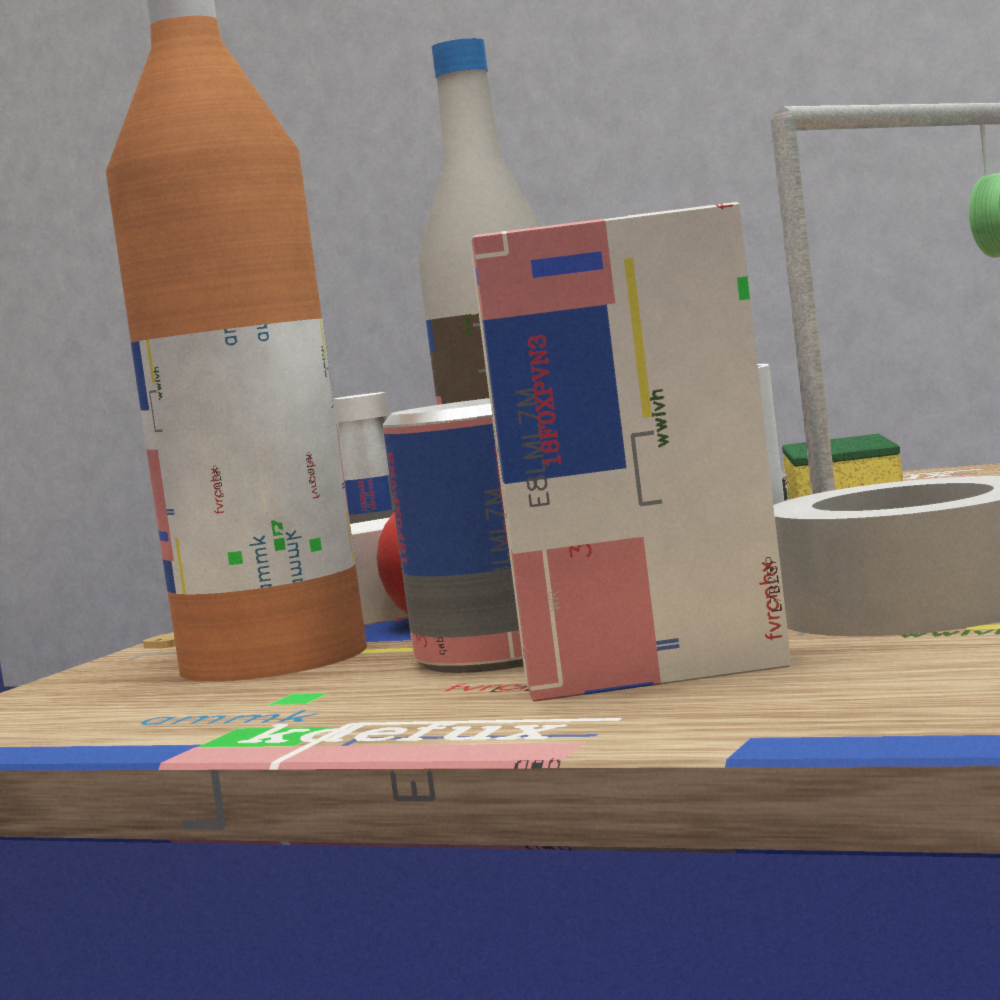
(1) Which of the box seen at (631,450) and the bottle seen at (231,365) is at the greater distance from the camera?
Solution: bottle
(2) Is it the case that the spot at (827,779) lies farther from the camera than the spot at (936,106)?
Solution: no
(3) The spot at (143,200): how much farther than the spot at (40,827), in mm? Just the number.
Solution: 103
(4) What depth does the camera see the spot at (522,463) at, in mm? Just the number.
Solution: 651
(5) How much distance separates the camera from the spot at (587,100), in mm? Just the number.
Solution: 4497
(6) Is the spot at (315,221) less than 3300 millimetres away from where the picture was taken?
Solution: no
